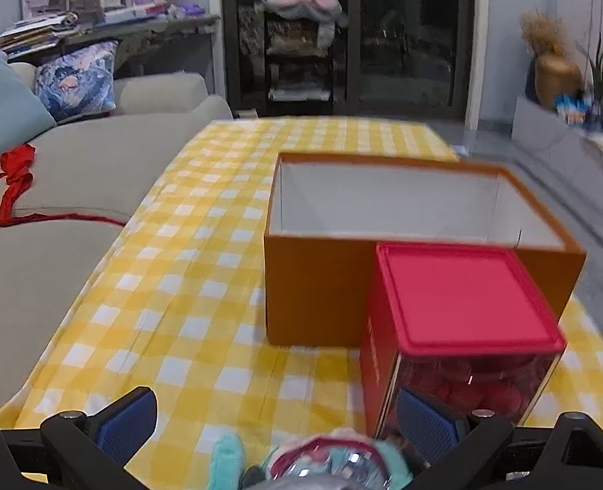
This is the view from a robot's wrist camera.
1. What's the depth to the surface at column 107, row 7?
About 174.3 cm from the camera.
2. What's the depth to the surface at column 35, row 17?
About 137.5 cm from the camera.
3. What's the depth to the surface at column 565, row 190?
About 184.8 cm from the camera.
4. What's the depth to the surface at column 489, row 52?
About 244.5 cm from the camera.
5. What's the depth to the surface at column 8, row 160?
About 79.1 cm from the camera.
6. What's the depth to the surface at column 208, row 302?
About 43.1 cm from the camera.
